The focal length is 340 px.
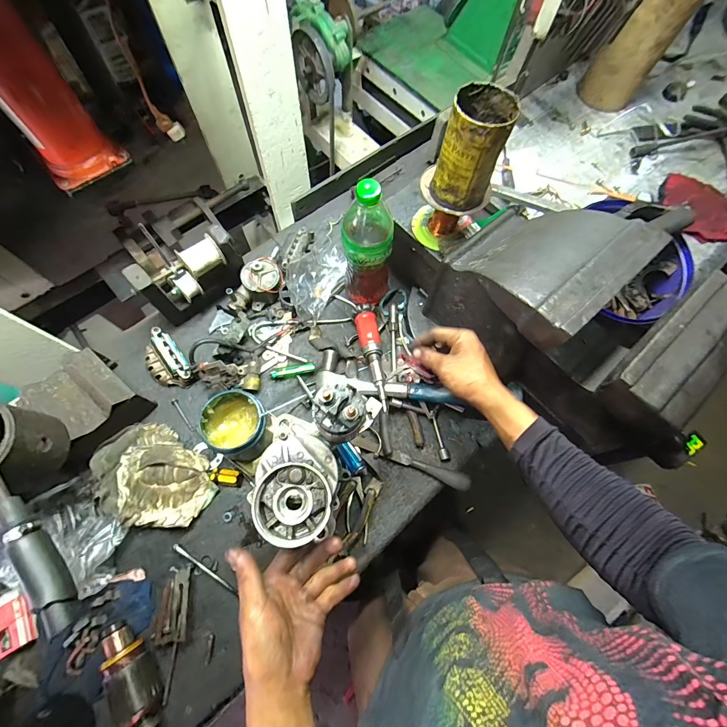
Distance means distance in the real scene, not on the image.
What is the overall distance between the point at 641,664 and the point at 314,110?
1169 mm

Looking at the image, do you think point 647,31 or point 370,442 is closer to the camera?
point 370,442

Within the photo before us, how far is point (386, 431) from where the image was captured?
22.14 inches

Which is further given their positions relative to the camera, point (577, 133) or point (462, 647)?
point (577, 133)

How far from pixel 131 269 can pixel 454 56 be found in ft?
3.706

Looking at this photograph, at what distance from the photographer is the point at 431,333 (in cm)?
47.7

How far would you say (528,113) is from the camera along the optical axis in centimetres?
84.2

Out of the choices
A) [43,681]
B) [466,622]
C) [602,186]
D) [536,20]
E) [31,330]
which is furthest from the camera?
[602,186]

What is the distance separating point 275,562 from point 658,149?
45.67 inches

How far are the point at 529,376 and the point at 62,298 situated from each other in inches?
47.01

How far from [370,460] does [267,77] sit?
67.7cm

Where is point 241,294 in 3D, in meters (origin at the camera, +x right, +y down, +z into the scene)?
(-0.220, -0.125, 0.616)

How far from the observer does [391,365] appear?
2.011 feet

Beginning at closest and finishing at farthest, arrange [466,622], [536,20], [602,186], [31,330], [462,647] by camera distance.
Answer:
[462,647] < [466,622] < [536,20] < [31,330] < [602,186]

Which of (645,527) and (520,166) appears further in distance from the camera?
(520,166)

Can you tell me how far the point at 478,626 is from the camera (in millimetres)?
345

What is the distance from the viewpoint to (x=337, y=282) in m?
0.663

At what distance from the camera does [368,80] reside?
112.0cm

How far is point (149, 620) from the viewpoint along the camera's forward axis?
487 mm

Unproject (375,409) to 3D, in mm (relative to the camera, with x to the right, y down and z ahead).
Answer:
(14, 56, 413)

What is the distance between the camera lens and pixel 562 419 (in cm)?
54.3

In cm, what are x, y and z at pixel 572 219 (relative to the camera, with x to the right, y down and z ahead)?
(28.4, -19.5, 46.2)

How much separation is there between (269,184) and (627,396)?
0.777m
